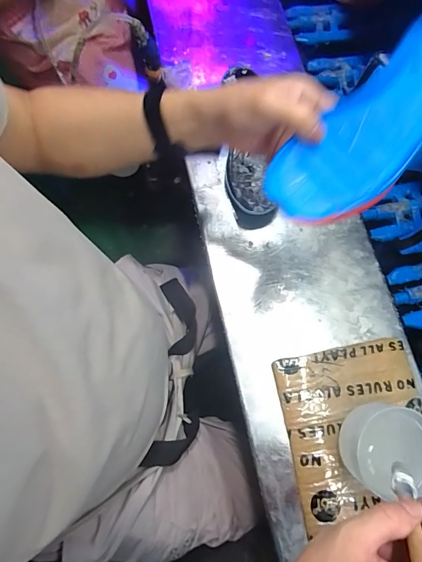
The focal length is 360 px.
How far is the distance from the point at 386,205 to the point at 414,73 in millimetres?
293

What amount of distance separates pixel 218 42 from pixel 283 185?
18.57 inches

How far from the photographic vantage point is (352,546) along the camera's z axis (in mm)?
237

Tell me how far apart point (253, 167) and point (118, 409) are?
375mm

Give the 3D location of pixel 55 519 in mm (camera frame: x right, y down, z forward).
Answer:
(-132, 205, 333)

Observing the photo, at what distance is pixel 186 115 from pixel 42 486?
0.344m

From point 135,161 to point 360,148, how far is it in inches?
9.66

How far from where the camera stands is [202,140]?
1.209 feet

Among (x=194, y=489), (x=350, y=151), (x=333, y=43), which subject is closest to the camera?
(x=350, y=151)

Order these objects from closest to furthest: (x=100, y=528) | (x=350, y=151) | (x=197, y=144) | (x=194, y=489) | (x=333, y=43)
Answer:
(x=350, y=151) → (x=197, y=144) → (x=100, y=528) → (x=194, y=489) → (x=333, y=43)

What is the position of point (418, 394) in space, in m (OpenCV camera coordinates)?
(0.271, 0.148, 0.443)

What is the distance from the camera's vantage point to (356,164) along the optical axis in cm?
30.8

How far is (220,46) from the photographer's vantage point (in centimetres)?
62.6

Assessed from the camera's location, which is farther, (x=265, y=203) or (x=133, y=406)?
(x=265, y=203)

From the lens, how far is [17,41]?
76.9 cm

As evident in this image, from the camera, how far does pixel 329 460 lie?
16.70 inches

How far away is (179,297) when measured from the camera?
616 mm

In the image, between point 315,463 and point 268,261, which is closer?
point 315,463

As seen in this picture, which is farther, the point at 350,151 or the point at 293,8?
the point at 293,8

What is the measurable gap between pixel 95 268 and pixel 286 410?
282 millimetres

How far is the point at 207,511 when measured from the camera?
0.573 metres

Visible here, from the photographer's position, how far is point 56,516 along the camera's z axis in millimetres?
334

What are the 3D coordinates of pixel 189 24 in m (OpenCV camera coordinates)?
(-0.036, -0.469, 0.643)
